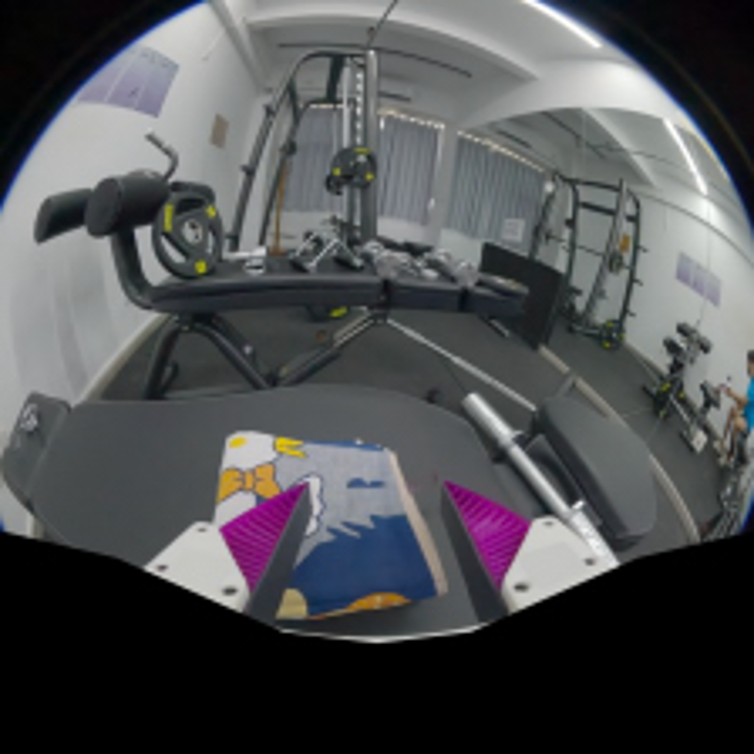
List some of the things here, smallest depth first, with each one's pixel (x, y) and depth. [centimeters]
black weight plate: [186, 223]; 60.0 cm
black weight bench: [190, 304]; 61.4 cm
grey window curtain: [405, 153]; 365.3 cm
grey window curtain: [489, 190]; 413.6 cm

